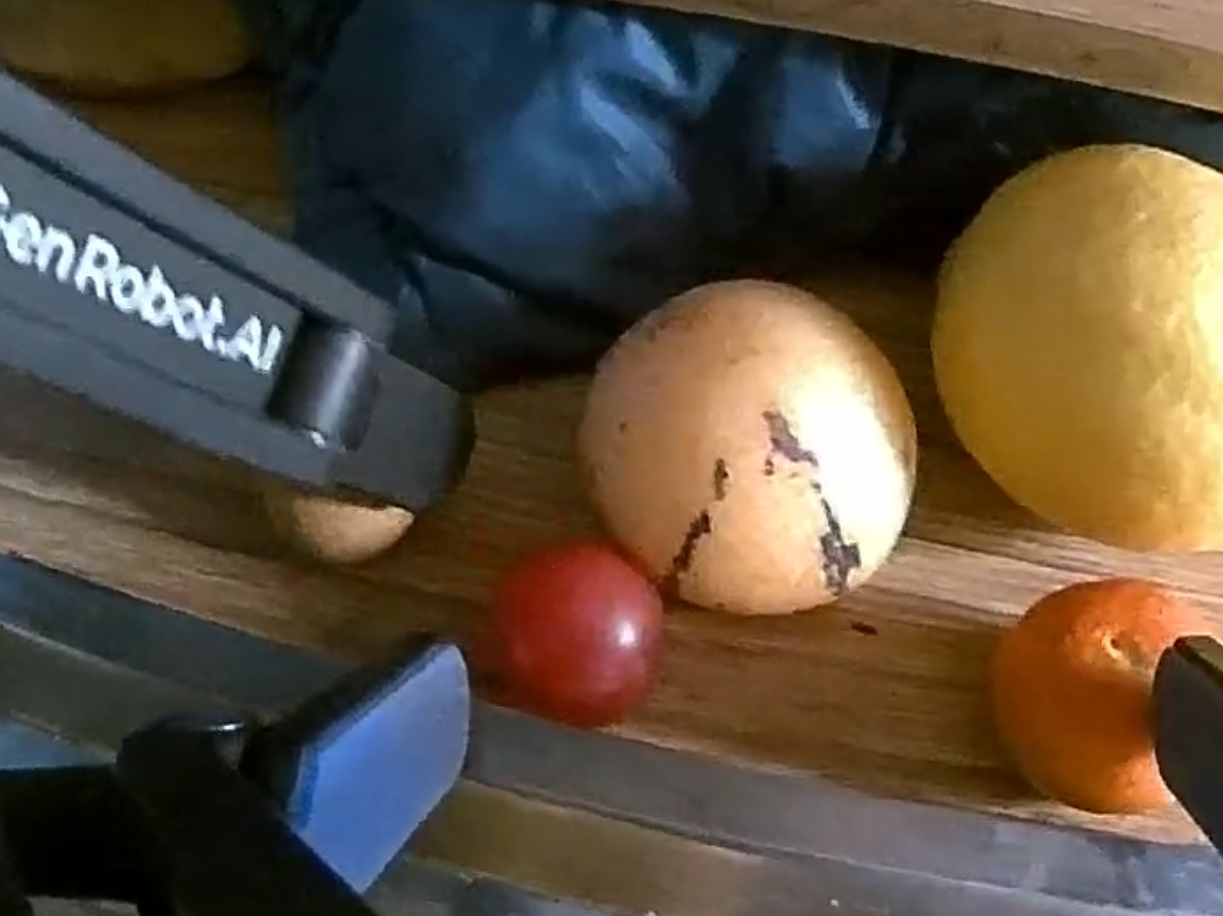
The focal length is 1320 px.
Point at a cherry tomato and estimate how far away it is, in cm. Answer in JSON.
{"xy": [575, 631], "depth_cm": 16.9}
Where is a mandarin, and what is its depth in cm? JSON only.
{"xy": [1086, 698], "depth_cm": 16.4}
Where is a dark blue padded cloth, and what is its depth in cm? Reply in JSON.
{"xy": [531, 152], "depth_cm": 19.5}
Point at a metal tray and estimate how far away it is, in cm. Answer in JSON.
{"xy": [795, 812], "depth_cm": 15.9}
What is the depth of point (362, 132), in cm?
20.1
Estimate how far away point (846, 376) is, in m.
0.173
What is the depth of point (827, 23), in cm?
18.2
